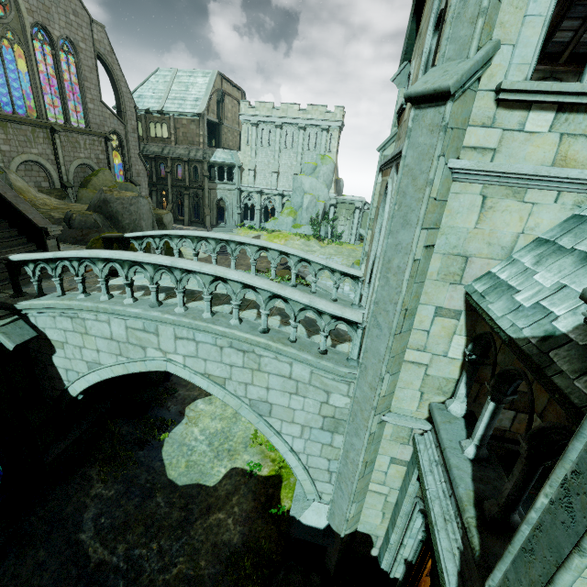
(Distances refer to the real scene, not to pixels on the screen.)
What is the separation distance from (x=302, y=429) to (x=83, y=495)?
7538 mm

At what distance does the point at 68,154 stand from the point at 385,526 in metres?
34.8

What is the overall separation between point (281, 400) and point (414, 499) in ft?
11.2

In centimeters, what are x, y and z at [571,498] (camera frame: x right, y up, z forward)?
(207, -153, 219)

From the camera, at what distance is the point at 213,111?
40.8 m

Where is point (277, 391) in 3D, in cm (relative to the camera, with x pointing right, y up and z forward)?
(-37, -227, 682)

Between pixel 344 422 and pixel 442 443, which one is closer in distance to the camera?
pixel 442 443

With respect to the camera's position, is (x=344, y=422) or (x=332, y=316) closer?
(x=332, y=316)

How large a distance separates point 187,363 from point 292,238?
32.3 meters

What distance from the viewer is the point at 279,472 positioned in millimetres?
10234

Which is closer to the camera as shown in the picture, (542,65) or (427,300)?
(427,300)

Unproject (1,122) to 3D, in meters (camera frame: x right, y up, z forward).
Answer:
(-21.17, 12.39, 21.27)

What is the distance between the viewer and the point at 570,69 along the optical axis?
8.74m

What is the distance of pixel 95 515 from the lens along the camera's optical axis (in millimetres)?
8680

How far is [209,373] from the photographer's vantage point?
7059 millimetres

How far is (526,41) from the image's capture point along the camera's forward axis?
3.68 m

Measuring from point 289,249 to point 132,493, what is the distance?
9.32 m

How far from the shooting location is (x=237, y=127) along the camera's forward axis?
159ft

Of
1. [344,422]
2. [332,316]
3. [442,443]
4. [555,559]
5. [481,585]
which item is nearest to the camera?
[555,559]

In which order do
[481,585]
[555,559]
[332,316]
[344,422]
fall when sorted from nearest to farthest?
1. [555,559]
2. [481,585]
3. [332,316]
4. [344,422]

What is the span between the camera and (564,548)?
85.7 inches

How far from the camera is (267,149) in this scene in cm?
4094

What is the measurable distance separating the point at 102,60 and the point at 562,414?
41.2 m
